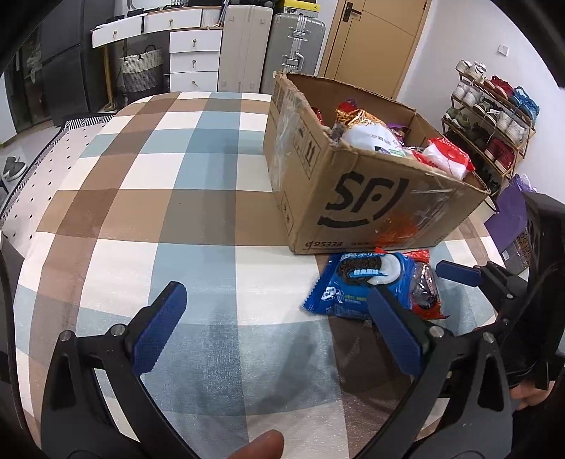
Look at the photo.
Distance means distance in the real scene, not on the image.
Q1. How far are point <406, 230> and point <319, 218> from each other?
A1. about 0.090m

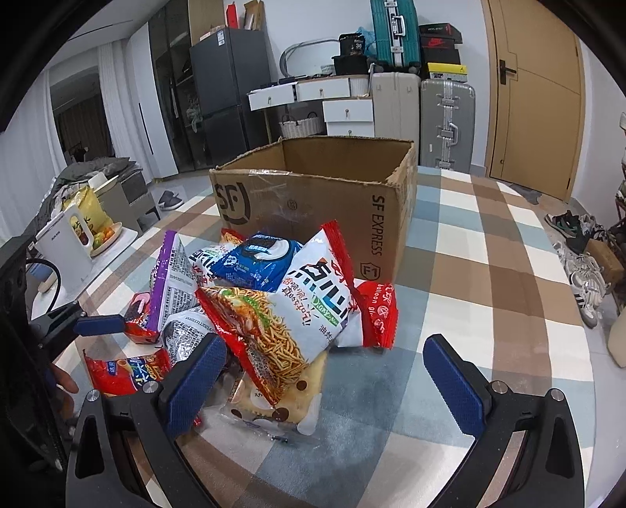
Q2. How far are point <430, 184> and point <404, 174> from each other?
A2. about 0.255m

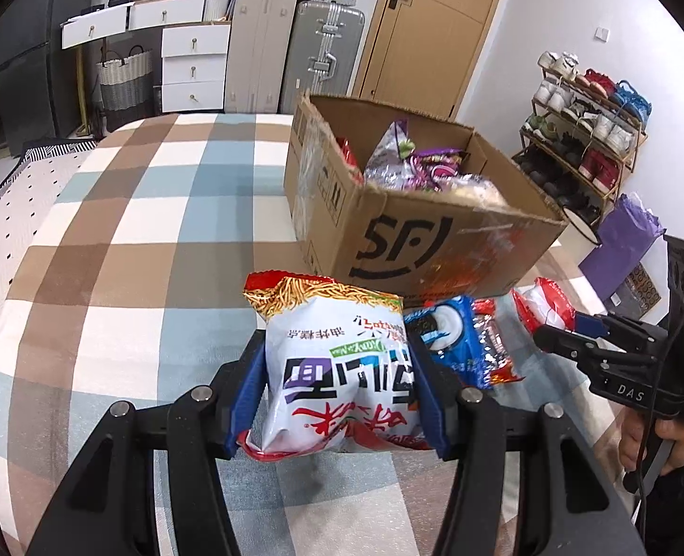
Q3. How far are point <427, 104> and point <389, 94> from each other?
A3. about 0.366m

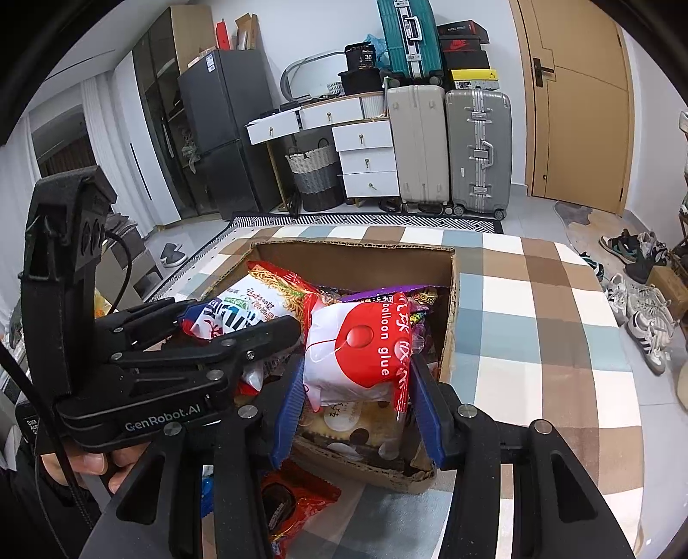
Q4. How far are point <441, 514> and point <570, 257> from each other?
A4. about 0.385m

